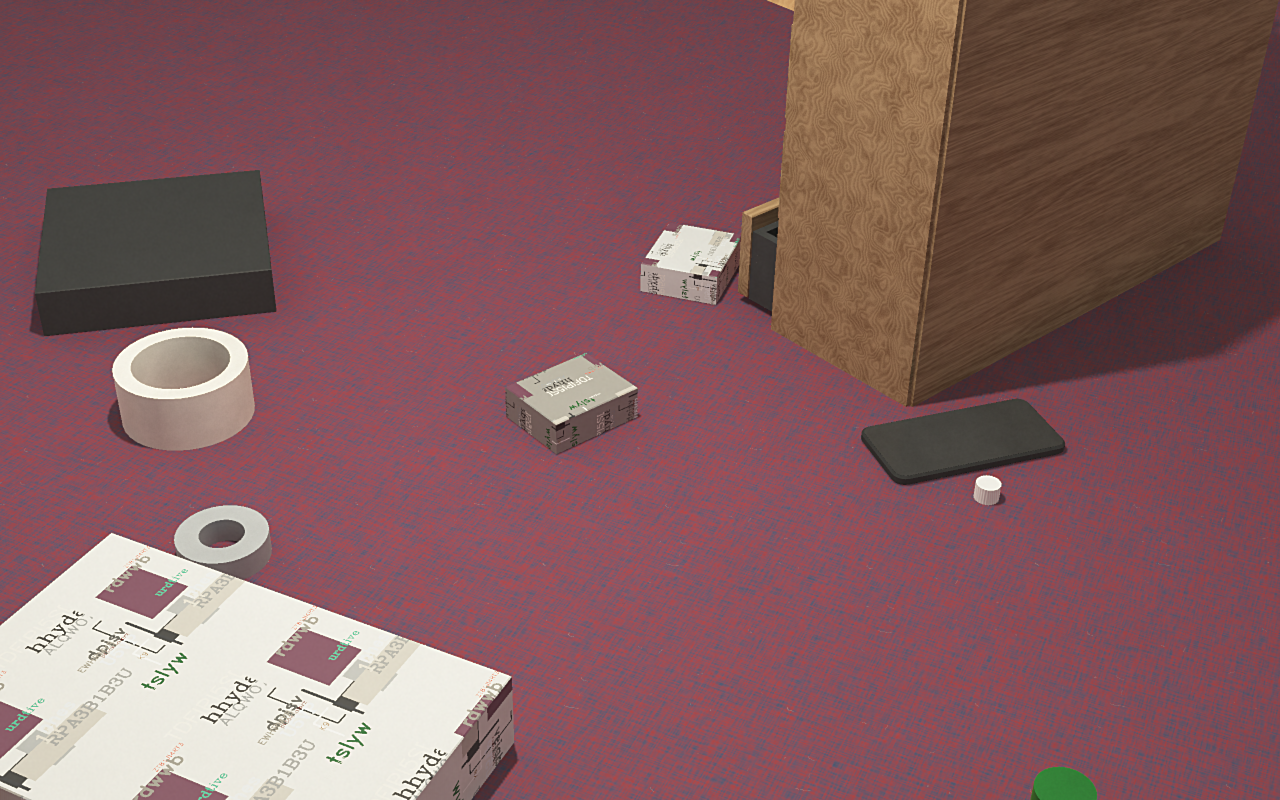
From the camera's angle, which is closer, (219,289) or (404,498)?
(404,498)

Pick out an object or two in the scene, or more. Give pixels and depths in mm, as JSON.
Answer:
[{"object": "box", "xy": [153, 253], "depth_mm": 1435}]

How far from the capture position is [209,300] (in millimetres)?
1419

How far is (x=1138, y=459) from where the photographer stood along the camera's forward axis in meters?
1.280

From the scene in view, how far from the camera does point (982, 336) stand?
53.56 inches

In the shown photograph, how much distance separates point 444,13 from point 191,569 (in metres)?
1.138

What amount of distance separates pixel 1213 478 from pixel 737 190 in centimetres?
58.5

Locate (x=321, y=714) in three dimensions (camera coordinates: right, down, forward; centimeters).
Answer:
(-18.6, 18.3, 95.8)

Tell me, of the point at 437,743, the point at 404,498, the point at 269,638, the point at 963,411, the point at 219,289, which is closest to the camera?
the point at 437,743

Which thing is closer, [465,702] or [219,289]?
[465,702]

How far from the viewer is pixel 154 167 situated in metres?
1.670

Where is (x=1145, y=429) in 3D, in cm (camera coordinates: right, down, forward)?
(40.4, 2.4, 131.4)

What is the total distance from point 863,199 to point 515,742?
0.520 m

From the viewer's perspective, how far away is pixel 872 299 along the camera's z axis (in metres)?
1.319

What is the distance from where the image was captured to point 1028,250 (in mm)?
1349

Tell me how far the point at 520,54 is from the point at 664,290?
1.895ft

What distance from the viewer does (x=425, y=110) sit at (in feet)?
5.895

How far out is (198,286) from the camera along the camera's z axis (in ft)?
4.622
